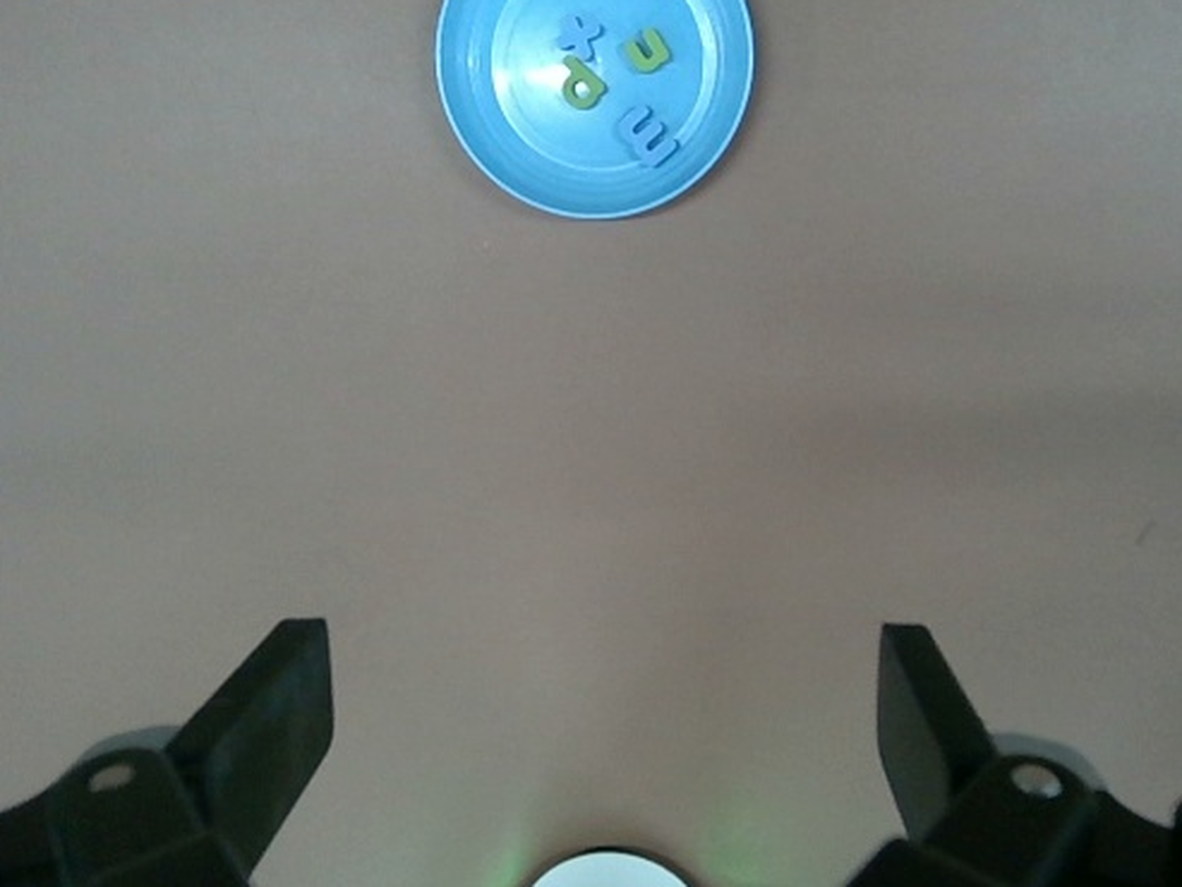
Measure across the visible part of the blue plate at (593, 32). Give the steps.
True size ~ 19.8 cm
Edge pixels: (437, 55), (751, 55)
Size in pixels = 751 - 437 = 314 px
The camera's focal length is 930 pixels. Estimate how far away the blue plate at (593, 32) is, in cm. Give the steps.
Distance = focal length * true size / size in pixels = 930 * 19.8 / 314 = 58.6 cm
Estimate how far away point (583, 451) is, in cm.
64.7
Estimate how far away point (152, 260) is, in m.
0.63
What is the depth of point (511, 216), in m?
0.62
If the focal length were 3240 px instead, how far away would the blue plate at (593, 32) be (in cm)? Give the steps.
Distance = focal length * true size / size in pixels = 3240 * 19.8 / 314 = 204.3 cm
